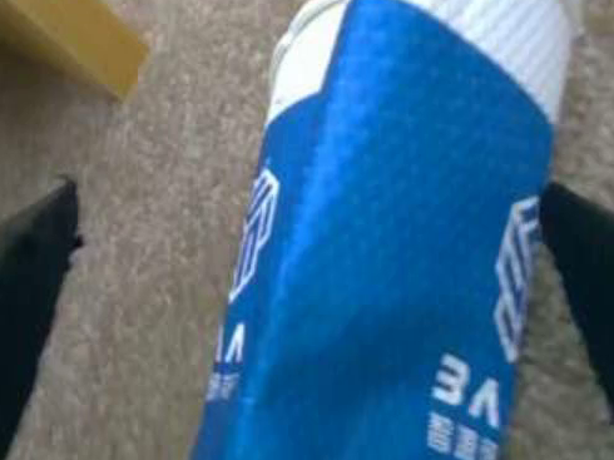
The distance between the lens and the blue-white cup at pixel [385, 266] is 0.112 meters.
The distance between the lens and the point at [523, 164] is 0.127 meters.
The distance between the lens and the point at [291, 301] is 0.110 meters.
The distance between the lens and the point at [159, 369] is 0.215 meters.
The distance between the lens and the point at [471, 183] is 0.118 meters.
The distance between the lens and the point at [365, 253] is 0.110 meters.
